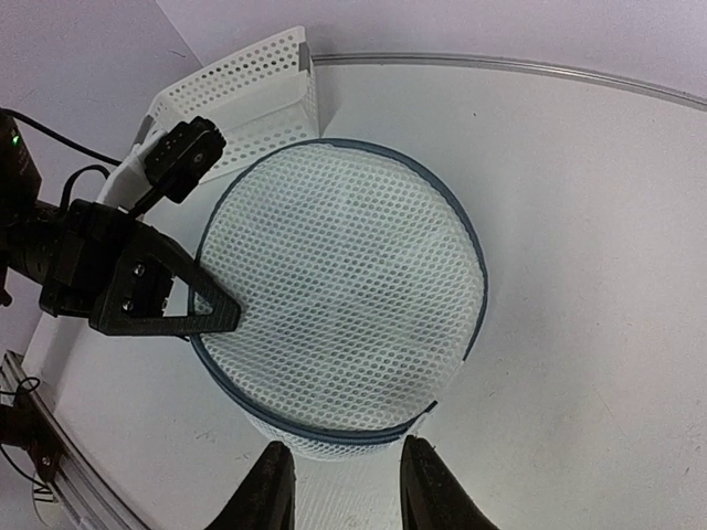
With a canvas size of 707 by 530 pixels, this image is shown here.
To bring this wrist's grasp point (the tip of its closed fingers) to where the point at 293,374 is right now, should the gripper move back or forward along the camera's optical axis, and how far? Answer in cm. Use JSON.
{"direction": "forward", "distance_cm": 8.5}

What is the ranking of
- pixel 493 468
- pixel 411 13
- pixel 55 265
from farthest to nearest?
pixel 411 13 → pixel 493 468 → pixel 55 265

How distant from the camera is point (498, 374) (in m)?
0.290

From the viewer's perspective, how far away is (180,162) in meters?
0.213

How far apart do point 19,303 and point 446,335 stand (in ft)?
2.447

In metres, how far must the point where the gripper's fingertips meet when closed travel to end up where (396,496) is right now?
0.230

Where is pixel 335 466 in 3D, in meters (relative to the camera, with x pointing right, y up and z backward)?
(-0.009, -0.175, -0.300)

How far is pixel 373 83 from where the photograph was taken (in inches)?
20.02

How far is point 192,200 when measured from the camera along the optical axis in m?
0.523

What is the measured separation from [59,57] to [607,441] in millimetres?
934

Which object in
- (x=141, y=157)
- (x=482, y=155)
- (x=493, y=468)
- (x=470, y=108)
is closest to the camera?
(x=141, y=157)

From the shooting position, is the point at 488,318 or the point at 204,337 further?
the point at 488,318

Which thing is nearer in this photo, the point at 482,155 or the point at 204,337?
the point at 204,337

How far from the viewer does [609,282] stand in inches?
11.31

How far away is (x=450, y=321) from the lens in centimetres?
16.8

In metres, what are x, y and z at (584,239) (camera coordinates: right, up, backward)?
(0.227, 0.026, -0.312)

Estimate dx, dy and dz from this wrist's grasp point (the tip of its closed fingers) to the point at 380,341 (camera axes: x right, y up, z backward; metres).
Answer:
(0.016, 0.016, -0.082)

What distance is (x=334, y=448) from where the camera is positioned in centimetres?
16.2

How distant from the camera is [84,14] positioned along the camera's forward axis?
0.491 metres

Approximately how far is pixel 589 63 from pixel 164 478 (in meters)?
0.760

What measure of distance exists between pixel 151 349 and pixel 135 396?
6.5 centimetres

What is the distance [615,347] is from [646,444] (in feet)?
0.294

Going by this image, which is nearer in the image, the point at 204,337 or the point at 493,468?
the point at 204,337

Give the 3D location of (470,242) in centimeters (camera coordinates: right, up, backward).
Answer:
(6.1, 1.2, -17.9)

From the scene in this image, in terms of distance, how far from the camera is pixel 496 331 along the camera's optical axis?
0.307 m

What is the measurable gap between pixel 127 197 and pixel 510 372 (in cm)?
31.4

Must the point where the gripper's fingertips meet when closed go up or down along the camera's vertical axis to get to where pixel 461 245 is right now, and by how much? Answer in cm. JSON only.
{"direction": "up", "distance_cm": 6.1}
